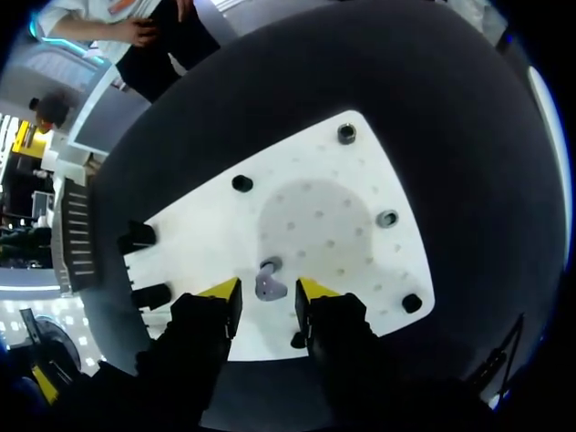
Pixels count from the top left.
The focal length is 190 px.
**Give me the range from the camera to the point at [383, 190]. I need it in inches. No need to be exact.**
Approx. 4 in

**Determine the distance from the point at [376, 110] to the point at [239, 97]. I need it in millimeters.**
Approx. 122 mm

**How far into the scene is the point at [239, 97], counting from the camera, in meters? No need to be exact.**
Approx. 0.15 m

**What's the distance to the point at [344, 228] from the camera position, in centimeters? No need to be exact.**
Approx. 12 cm

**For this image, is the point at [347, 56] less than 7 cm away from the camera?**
No

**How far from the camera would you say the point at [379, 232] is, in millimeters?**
Approx. 111 mm

